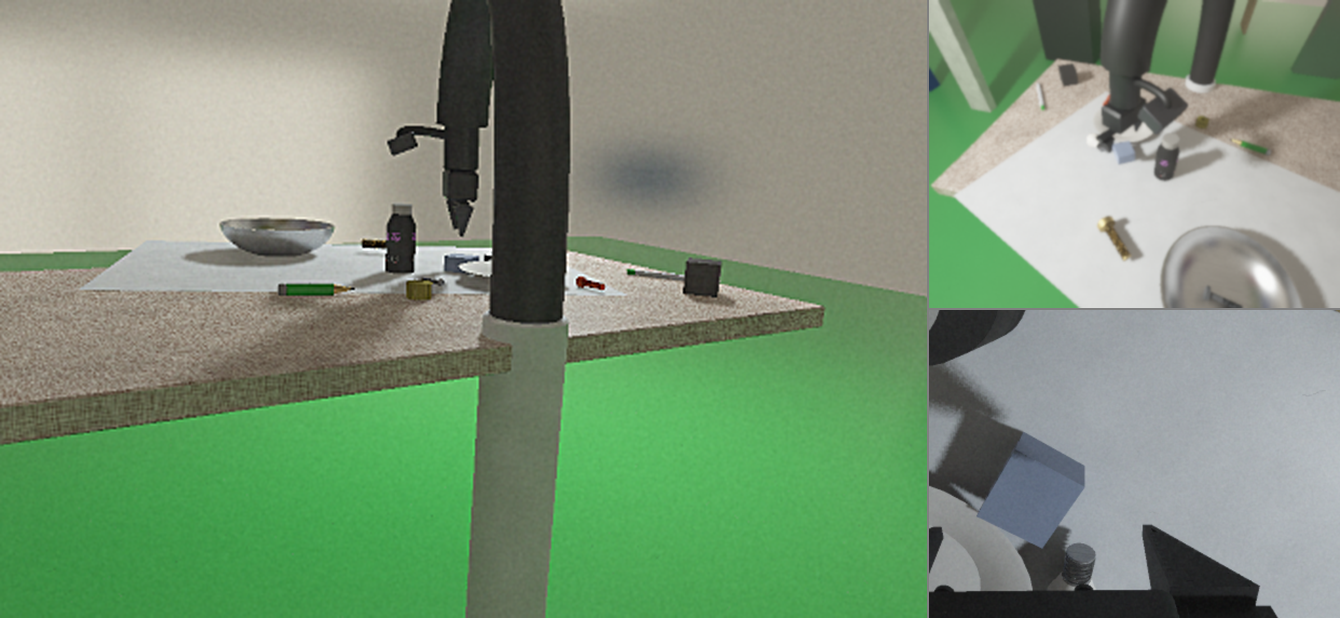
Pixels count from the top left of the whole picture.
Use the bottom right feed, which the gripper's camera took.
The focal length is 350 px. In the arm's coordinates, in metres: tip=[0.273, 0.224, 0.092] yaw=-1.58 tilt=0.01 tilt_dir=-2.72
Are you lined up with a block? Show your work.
Block: pixel (1034, 491)
Where the gripper would land: (1049, 490)
Error right in the picture ≈ -0.007 m
Error up in the picture ≈ -0.001 m
Picture right, in the arm's axes = (cos(yaw), sin(yaw)) = (cos(-1.58), sin(-1.58)) = (-0.009, -1.000)
Picture up, in the arm's axes = (-sin(yaw), cos(yaw)) = (1.000, -0.009)
Move = error right × picture right + error up × picture up = -0.007 × (-0.009, -1.000) + (-0.001) × (1.000, -0.009) = (-0.001, 0.007) m
Target = tip + move = (0.273, 0.224) + (-0.001, 0.007) = (0.272, 0.231) m
Length of the move = √((-0.001)² + 0.007²) = 0.007 m
Lined up (within 0.02 m)? 0.007 < 0.02, so yes
